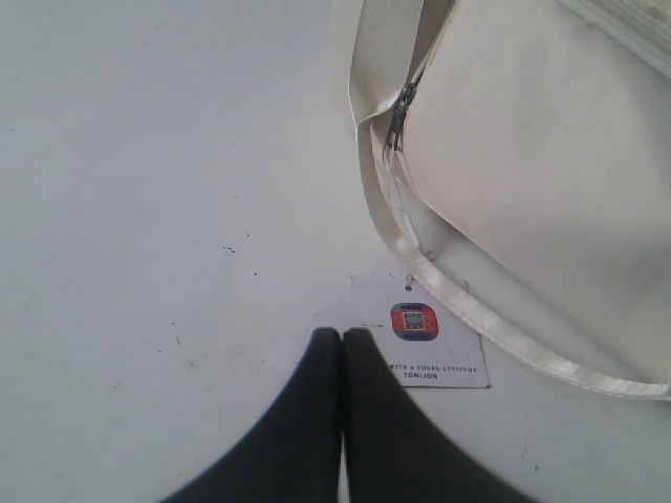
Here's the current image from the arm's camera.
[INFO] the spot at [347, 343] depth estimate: 10.7 cm.
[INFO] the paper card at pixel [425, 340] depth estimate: 27.9 cm.
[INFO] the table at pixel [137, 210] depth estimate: 35.7 cm.
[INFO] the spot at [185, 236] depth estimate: 33.8 cm.
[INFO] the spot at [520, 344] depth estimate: 27.1 cm.
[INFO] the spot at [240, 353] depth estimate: 27.4 cm.
